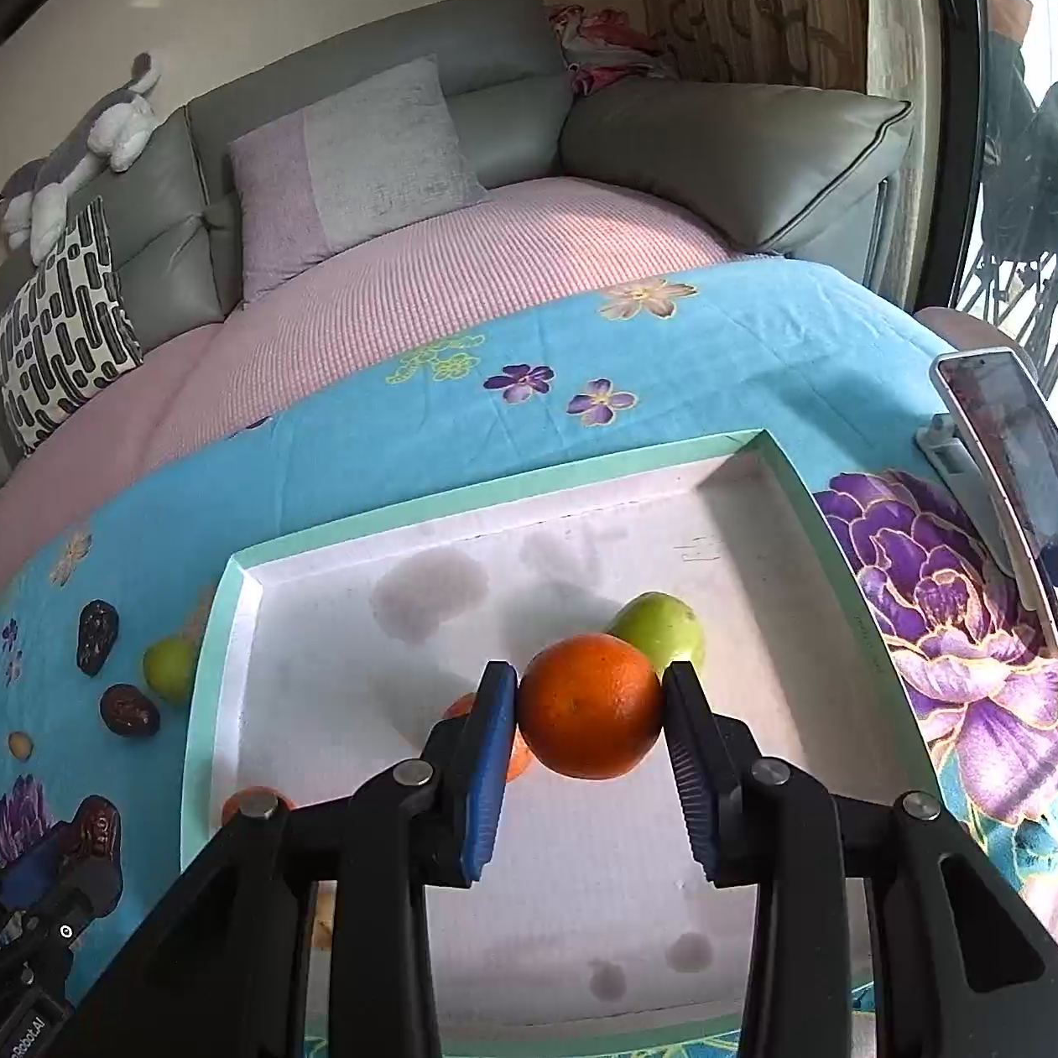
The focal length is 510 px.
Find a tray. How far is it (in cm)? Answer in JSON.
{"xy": [593, 938], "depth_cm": 14.3}
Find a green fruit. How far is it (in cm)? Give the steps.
Position in the image: (659, 624)
Opposite edges: (629, 603), (702, 665)
Size in pixels = √((702 − 629)² + (665 − 603)²) = 96 px
True size ≈ 3.4 cm
Depth = focal length × true size ÷ size in pixels = 510 × 3.4 ÷ 96 = 18.1 cm
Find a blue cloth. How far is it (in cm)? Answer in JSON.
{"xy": [784, 347], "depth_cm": 31.8}
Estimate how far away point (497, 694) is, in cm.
10.4
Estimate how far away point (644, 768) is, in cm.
17.8
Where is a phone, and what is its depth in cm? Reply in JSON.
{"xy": [980, 393], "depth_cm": 19.7}
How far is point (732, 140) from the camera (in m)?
0.44
